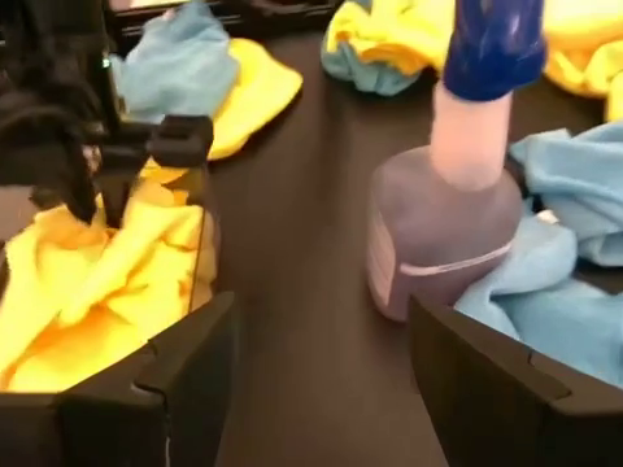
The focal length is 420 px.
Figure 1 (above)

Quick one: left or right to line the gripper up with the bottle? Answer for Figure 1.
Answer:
Right.
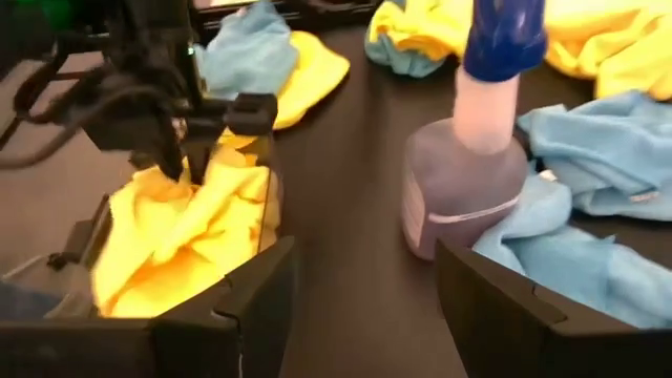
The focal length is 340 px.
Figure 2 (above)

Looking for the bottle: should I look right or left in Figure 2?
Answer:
Right.
